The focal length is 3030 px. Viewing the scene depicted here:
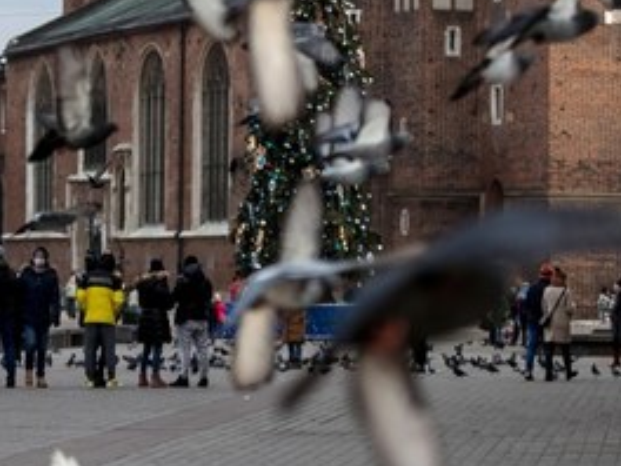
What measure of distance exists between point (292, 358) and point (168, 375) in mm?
1957

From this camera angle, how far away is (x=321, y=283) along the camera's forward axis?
4.54m

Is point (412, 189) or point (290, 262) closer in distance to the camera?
point (290, 262)

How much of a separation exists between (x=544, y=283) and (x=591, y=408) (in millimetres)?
9633

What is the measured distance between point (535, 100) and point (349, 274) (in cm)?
6884

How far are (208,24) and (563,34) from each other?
91cm

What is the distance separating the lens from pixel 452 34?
252 ft

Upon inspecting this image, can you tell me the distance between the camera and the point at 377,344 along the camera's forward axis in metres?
3.60

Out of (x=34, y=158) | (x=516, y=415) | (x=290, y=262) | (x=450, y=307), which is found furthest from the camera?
(x=516, y=415)

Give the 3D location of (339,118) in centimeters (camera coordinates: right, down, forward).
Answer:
(6, -22, 580)

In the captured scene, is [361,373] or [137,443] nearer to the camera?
[361,373]

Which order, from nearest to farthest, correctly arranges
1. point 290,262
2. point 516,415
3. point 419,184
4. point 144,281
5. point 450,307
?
point 450,307 < point 290,262 < point 516,415 < point 144,281 < point 419,184

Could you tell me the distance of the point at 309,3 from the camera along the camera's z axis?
200ft

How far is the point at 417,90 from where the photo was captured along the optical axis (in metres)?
77.3

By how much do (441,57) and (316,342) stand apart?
24.4 metres

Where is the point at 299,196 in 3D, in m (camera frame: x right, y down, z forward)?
(-0.02, -0.06, 4.91)

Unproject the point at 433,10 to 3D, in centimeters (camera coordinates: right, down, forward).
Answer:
(314, -564, 7702)

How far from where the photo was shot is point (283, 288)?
4.53m

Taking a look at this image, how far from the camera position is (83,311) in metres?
36.8

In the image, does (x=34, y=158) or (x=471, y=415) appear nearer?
(x=34, y=158)

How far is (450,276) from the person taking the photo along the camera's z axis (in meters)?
3.54

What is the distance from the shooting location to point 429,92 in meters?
76.8

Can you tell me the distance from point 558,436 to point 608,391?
421 inches
